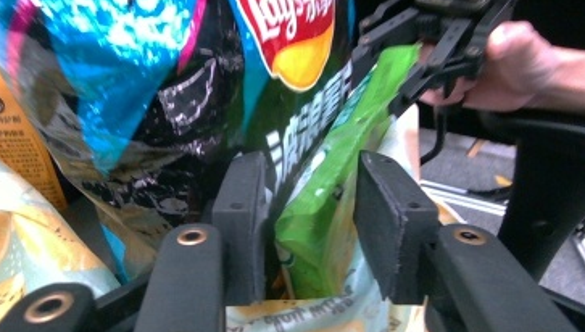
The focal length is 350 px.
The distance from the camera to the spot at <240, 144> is 3.8 inches.
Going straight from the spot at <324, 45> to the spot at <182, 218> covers 3.4 inches.
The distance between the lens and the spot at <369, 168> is 3.7 inches.
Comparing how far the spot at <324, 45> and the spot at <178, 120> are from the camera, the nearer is the spot at <178, 120>.
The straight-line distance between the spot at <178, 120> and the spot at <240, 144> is 0.7 inches.
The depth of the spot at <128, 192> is 4.0 inches.
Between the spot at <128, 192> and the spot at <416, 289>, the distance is 3.2 inches.
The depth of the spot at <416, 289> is 3.1 inches.
